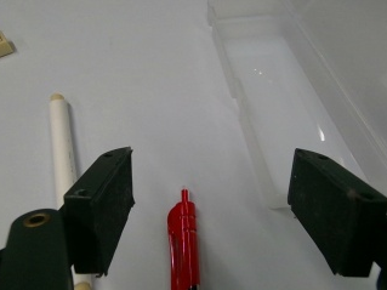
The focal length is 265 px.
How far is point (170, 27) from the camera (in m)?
0.269
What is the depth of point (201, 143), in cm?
18.4
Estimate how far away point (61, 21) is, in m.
0.281
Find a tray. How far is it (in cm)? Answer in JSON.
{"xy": [267, 78], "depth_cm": 22.1}
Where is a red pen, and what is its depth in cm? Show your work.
Location: (184, 241)
Edge pixels: (169, 240), (197, 239)
Apparent size = sqrt((197 - 169)^2 + (240 - 239)^2) = 28 px
True size ≈ 1.5 cm
Depth = focal length * true size / apparent size = 265 * 1.5 / 28 = 14.2 cm
